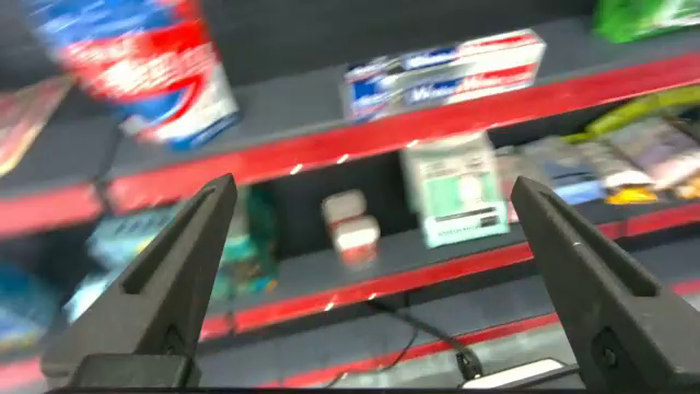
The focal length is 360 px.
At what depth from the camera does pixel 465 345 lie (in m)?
1.066

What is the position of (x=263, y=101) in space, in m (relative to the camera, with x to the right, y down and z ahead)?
(-0.118, -0.136, 0.486)

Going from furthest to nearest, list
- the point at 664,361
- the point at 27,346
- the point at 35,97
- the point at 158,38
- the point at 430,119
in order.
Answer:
the point at 27,346 → the point at 35,97 → the point at 430,119 → the point at 158,38 → the point at 664,361

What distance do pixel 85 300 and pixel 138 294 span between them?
34.99 inches

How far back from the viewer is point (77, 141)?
47.1 cm

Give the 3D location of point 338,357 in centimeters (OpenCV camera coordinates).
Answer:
(-3.5, 44.2, 103.2)

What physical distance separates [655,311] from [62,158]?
57.6 cm

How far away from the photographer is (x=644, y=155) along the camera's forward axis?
83.7 centimetres

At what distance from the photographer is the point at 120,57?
367 millimetres

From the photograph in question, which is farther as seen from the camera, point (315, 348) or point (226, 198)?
point (315, 348)

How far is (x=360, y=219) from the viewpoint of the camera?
75.1cm

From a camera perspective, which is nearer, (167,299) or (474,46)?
(167,299)

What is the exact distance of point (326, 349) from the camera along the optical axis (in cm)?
104.5

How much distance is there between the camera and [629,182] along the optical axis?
2.673 feet

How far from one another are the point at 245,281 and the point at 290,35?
47.4 cm

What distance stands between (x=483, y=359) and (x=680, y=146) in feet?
2.467

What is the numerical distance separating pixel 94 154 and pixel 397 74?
386 mm

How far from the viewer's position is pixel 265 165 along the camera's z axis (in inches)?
17.38

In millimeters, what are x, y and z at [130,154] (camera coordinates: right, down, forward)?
(-274, -59, 447)

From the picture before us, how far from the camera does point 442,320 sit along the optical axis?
3.534ft

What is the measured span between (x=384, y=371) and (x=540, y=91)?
0.870 m

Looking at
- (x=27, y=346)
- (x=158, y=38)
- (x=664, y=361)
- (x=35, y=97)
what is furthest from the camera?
(x=27, y=346)

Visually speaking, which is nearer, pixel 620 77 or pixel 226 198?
pixel 226 198
